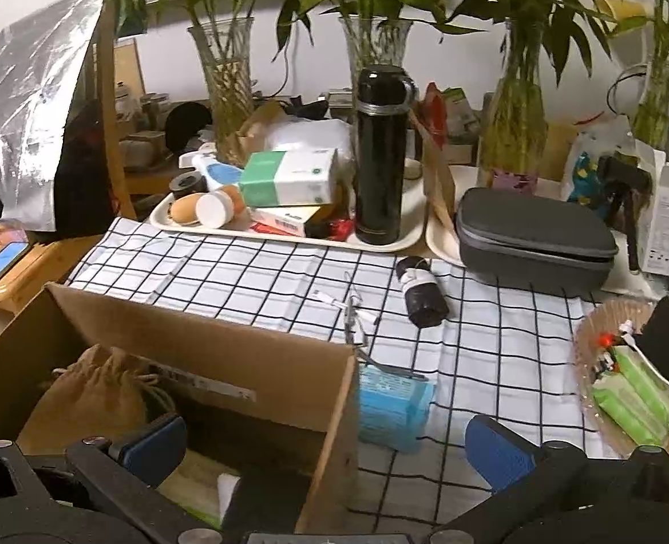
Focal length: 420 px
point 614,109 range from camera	887 mm
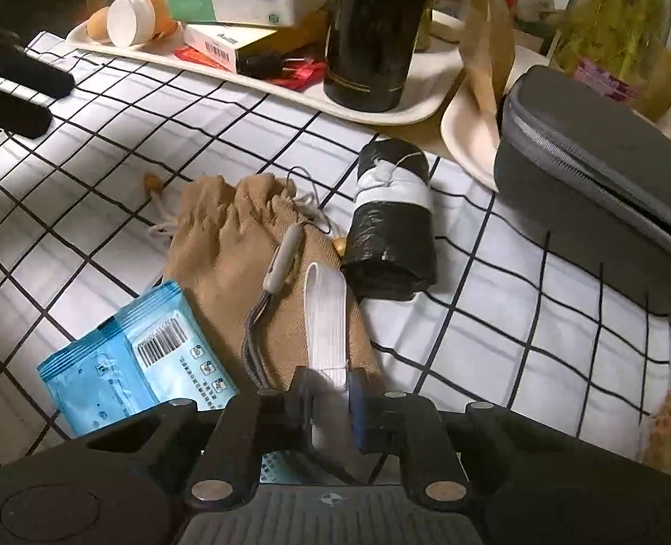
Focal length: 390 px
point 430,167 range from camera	262 mm
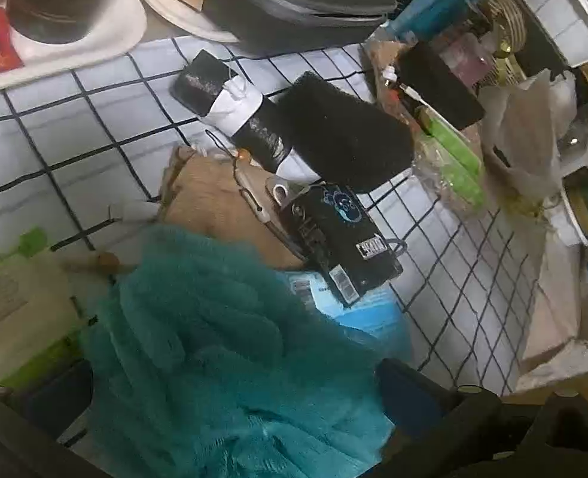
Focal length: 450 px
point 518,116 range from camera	578 mm
